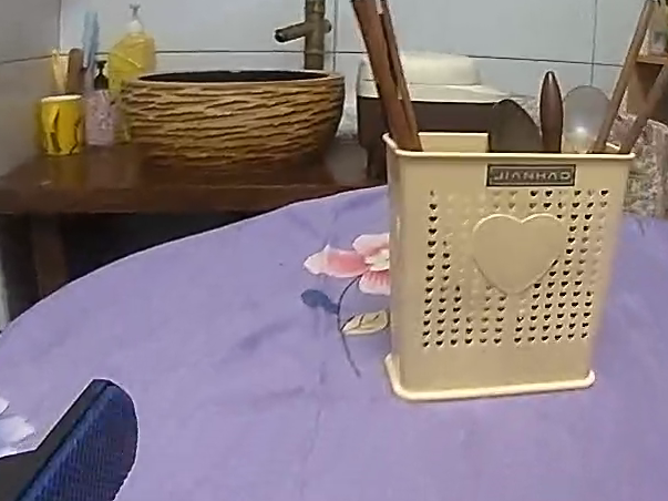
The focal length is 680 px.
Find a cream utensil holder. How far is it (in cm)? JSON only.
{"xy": [502, 246], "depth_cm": 37.7}
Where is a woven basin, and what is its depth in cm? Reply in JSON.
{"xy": [218, 116], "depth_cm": 94.4}
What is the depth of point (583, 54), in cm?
148.9
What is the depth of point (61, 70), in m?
1.209
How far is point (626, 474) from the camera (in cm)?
32.0
